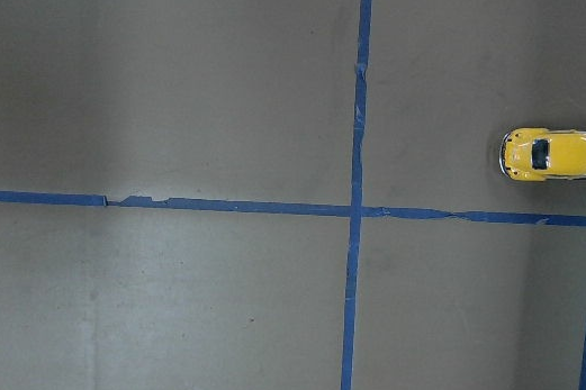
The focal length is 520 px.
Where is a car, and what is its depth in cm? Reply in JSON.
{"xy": [534, 153], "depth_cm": 46.1}
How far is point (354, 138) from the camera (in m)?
0.487
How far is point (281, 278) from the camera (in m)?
0.501
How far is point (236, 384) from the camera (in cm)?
51.3
